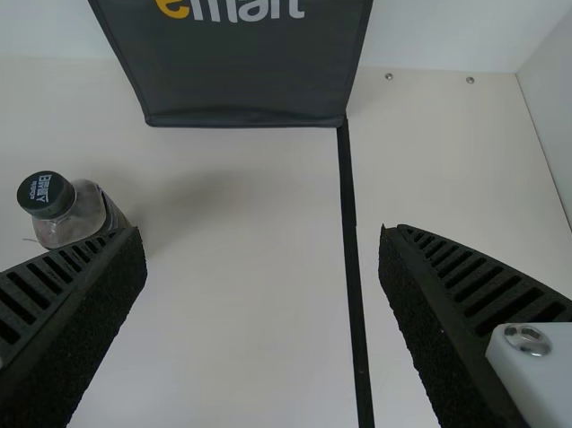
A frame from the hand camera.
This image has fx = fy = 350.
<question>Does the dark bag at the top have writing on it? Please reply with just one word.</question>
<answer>Yes</answer>
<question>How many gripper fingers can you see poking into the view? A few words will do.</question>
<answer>Two gripper fingers</answer>
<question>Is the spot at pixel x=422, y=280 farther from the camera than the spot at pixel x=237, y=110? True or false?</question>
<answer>false</answer>
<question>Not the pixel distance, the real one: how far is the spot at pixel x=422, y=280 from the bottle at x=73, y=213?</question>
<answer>It's about 31.7cm.</answer>
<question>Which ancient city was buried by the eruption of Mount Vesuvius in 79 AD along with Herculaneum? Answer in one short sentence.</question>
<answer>The city was Pompeii.</answer>
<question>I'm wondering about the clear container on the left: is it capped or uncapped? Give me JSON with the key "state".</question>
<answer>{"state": "capped"}</answer>
